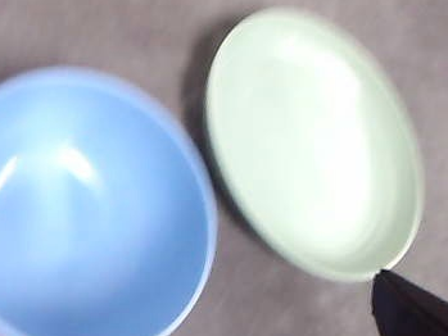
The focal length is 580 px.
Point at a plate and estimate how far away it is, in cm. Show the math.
Location: (315, 142)
Edges: (235, 27), (393, 264)
Size in the image = √((393 − 235)² + (264 − 27)²) = 285 px
Actual size ≈ 19.5 cm
Depth = focal length × actual size ÷ size in the image = 580 × 19.5 ÷ 285 = 39.7 cm
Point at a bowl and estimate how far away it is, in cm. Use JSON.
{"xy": [72, 213], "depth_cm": 31.3}
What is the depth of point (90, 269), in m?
0.305
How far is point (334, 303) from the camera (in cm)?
39.7
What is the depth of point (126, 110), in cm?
30.7
